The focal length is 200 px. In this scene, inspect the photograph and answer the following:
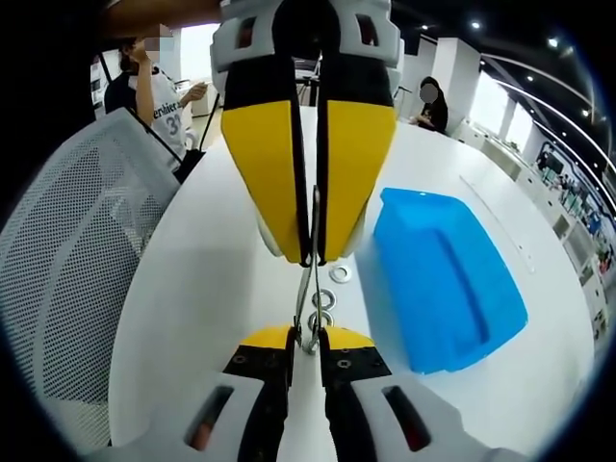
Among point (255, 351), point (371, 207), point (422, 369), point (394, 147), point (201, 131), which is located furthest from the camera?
point (201, 131)

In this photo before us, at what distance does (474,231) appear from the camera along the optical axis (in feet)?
0.566

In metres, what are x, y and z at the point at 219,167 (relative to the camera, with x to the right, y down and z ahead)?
(-0.144, -0.106, 0.288)

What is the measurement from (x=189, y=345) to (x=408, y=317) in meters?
0.168

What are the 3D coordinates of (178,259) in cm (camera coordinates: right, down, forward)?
(-12.8, 2.4, 16.7)

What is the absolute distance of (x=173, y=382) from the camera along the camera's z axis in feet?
0.300

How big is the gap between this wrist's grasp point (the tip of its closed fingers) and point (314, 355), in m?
0.024

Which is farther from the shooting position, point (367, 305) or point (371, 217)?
point (371, 217)

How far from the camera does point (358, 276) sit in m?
0.176

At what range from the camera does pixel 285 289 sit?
16.1cm

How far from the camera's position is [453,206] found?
0.200m

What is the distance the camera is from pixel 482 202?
32.0cm

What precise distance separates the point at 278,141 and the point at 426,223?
0.224 metres

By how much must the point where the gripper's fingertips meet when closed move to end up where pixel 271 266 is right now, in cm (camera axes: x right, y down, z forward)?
(-3.8, -3.4, 5.0)

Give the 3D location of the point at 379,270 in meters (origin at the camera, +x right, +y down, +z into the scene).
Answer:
(0.065, 0.034, 0.182)

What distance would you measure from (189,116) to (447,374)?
3.924m

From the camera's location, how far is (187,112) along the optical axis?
2481 millimetres

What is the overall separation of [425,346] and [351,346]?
0.069 metres

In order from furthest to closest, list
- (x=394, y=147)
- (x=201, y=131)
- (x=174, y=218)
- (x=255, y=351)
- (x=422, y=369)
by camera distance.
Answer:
(x=201, y=131)
(x=394, y=147)
(x=174, y=218)
(x=422, y=369)
(x=255, y=351)

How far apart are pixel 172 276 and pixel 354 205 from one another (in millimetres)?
176

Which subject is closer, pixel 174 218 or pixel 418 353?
pixel 418 353

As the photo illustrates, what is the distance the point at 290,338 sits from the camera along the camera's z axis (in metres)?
0.091

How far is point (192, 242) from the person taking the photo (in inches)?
7.21

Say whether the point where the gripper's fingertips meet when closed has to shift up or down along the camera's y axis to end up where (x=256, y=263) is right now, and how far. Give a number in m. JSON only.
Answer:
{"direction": "up", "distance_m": 0.036}

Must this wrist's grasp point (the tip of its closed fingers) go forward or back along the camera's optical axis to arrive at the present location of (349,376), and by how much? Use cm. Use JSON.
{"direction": "back", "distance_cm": 6.6}

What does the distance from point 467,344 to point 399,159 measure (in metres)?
0.367

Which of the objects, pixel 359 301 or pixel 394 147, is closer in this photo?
pixel 359 301
